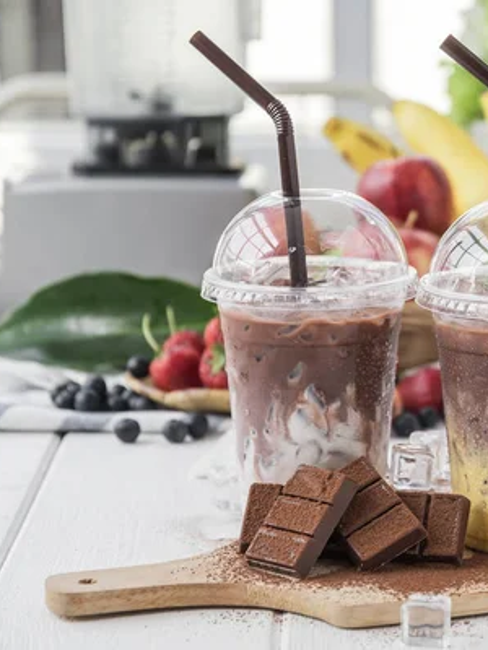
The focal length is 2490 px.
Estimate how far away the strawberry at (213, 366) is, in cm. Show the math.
Edge pixels: (214, 344), (217, 389)
Physical span ≈ 2.5 cm
Span in pixels = √((217 − 214)² + (389 − 344)²) = 45 px
Depth = focal length × physical span / span in pixels = 2490 × 2.5 / 45 = 138.3 cm
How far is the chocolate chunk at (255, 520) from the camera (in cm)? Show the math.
Edge pixels: (279, 484), (240, 552)
Physical span ≈ 3.6 cm
Span in pixels = √((279 − 240)² + (552 − 484)²) = 78 px
Depth = focal length × physical span / span in pixels = 2490 × 3.6 / 78 = 114.9 cm
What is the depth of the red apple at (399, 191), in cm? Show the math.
Edge pixels: (357, 192), (451, 192)
Physical span ≈ 6.0 cm
Span in pixels = 451 − 357 = 94 px
Depth = focal length × physical span / span in pixels = 2490 × 6.0 / 94 = 158.9 cm
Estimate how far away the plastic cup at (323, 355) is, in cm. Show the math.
Edge pixels: (279, 191), (279, 484)
Physical span ≈ 13.5 cm
Span in pixels = 484 − 191 = 293 px
Depth = focal length × physical span / span in pixels = 2490 × 13.5 / 293 = 114.7 cm
